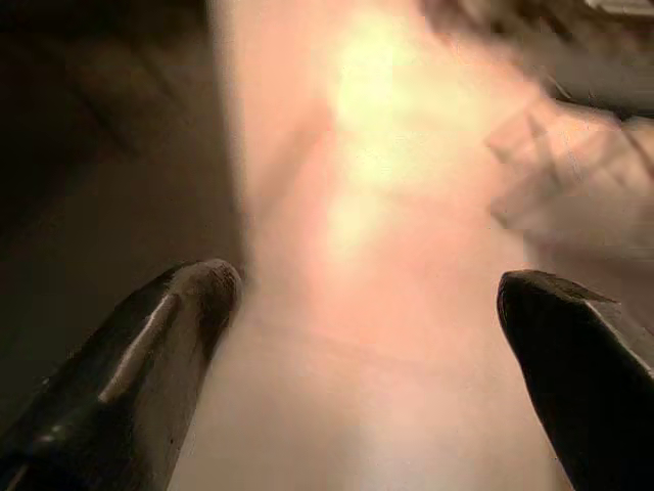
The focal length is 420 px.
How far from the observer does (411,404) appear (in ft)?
2.696

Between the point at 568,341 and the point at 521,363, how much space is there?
0.083 feet

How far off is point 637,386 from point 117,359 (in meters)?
0.077

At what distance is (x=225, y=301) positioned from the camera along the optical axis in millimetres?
99

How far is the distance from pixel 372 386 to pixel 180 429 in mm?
806

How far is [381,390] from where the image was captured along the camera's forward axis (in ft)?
2.723

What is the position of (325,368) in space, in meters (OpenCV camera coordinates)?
(-0.002, 0.256, 0.838)

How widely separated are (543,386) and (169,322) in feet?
0.242

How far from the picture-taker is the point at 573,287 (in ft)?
0.270

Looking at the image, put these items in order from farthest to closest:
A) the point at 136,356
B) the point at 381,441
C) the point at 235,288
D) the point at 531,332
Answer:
the point at 381,441 > the point at 235,288 > the point at 531,332 > the point at 136,356

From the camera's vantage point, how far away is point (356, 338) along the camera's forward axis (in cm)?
86.0

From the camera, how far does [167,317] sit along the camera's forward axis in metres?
0.069

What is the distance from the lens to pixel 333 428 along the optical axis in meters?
0.808

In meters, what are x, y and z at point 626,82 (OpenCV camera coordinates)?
(0.618, -0.330, 0.837)

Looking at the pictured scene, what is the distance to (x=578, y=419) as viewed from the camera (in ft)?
0.241

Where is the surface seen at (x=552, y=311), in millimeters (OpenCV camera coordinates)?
(43, 13, 79)

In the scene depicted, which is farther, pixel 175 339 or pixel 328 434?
pixel 328 434

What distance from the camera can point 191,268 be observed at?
0.273ft

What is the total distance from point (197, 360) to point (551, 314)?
7.0cm

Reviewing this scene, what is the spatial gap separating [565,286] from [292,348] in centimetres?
80.1

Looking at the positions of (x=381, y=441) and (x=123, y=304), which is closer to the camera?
(x=123, y=304)

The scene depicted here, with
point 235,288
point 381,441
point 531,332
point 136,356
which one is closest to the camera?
point 136,356

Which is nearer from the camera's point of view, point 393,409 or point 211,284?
point 211,284
